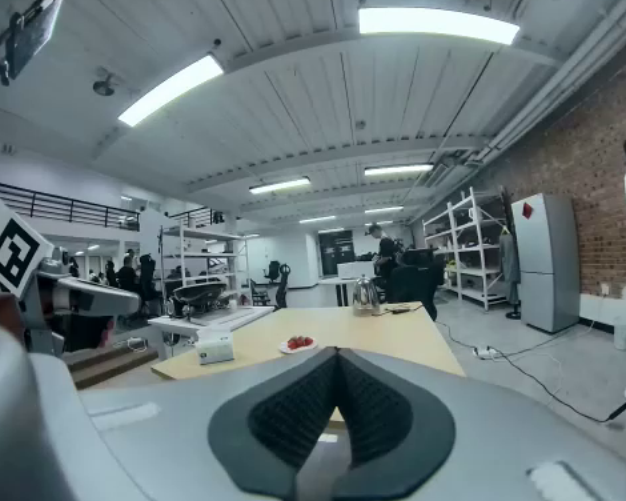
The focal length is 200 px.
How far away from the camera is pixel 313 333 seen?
2.918 feet

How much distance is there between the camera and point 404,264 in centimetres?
158.2

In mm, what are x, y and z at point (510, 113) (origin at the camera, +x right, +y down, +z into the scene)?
(2680, -1952, 1670)

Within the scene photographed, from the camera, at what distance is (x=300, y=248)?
5.418 meters

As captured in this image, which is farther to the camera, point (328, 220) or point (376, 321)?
point (328, 220)

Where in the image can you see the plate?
(287, 349)

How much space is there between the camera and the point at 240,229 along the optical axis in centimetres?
582.3

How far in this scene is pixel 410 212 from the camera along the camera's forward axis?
4.798 metres

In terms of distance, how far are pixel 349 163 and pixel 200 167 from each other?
264.3 cm

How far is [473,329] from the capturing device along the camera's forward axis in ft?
6.416

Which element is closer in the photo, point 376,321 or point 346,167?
point 376,321

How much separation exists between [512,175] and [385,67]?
245.7 cm

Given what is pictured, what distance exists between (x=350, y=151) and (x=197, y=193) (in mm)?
3293

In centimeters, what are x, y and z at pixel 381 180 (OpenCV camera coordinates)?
(156.1, -163.6, 434.1)

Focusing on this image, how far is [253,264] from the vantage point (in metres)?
5.792

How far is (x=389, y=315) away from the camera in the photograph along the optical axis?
987mm

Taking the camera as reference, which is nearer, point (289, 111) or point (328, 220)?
point (289, 111)

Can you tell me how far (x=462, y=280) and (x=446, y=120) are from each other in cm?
343.3
